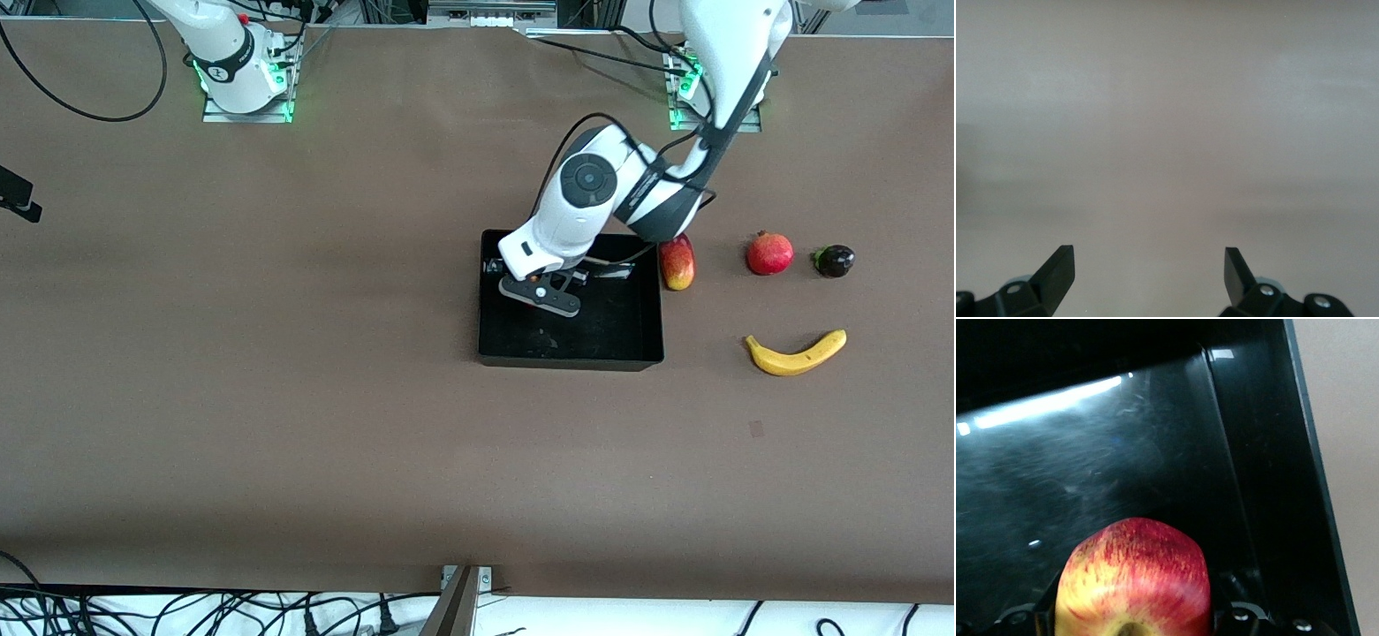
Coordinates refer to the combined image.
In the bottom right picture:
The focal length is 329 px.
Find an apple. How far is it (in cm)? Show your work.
Pixel: (1135, 592)
Edge pixels: (1057, 588), (1210, 588)
Apparent size = 1210 - 1057 = 153 px
True size: about 5.9 cm
Depth = focal length * true size / apparent size = 329 * 5.9 / 153 = 12.7 cm
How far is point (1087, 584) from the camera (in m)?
0.121
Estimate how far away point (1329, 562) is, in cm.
15.2
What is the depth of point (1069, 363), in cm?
20.8
